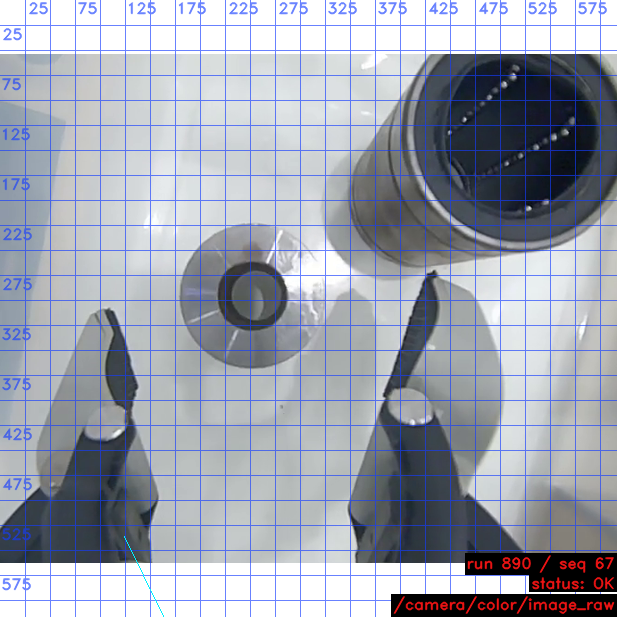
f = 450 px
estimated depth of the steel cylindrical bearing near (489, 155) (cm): 12.6
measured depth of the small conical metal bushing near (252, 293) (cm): 11.4
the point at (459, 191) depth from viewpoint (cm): 9.7
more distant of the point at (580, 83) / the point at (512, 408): point at (512, 408)
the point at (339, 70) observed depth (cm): 16.1
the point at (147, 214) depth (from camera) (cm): 15.8
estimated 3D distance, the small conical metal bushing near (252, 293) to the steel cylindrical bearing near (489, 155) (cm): 7.7
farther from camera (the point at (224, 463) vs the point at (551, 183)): point at (224, 463)
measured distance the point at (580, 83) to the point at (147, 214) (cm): 13.5
